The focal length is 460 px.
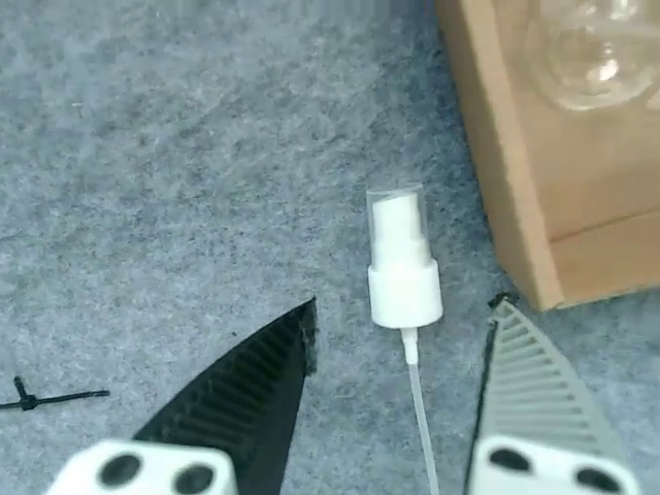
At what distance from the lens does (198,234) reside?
0.16m

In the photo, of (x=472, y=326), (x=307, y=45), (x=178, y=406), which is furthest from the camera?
(x=472, y=326)

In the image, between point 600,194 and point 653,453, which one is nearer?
point 600,194

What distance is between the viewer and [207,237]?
159 mm

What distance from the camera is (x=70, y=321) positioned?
0.569 ft

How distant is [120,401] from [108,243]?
0.213 ft

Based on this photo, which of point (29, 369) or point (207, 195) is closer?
point (207, 195)

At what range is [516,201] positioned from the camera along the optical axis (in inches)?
4.11

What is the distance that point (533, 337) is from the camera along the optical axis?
10.9 centimetres

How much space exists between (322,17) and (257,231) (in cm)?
6.9

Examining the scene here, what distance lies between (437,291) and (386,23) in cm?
8.0

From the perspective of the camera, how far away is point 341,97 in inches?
5.56

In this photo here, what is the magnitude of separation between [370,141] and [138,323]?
4.17 inches

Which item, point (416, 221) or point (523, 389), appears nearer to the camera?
point (523, 389)

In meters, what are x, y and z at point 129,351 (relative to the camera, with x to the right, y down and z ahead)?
(-0.075, 0.039, 0.175)

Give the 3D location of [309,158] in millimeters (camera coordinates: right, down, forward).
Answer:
(-6, -28, 148)

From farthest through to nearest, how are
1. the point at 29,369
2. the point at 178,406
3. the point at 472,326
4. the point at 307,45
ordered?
the point at 29,369 > the point at 472,326 > the point at 307,45 > the point at 178,406

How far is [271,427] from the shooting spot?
0.313 ft

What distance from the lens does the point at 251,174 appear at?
0.15 meters

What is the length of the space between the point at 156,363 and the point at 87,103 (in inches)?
3.71

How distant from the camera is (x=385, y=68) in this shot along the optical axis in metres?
0.14

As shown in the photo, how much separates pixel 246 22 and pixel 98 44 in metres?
0.05

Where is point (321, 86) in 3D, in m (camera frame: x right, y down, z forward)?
(-0.002, -0.048, 0.141)
